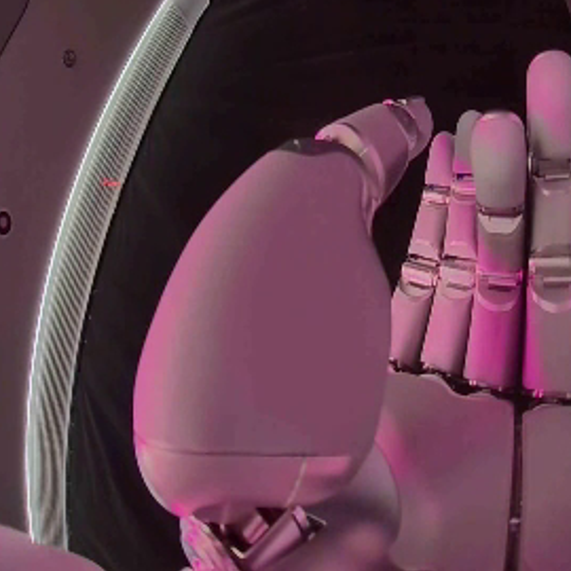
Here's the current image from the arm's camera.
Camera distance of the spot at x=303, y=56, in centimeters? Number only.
87.8
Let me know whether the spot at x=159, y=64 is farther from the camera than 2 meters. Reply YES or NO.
NO
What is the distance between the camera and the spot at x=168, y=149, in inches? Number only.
48.3
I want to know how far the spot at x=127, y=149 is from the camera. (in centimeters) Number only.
133.3
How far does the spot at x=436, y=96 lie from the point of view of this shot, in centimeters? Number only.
60.3
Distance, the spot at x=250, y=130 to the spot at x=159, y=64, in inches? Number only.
34.4
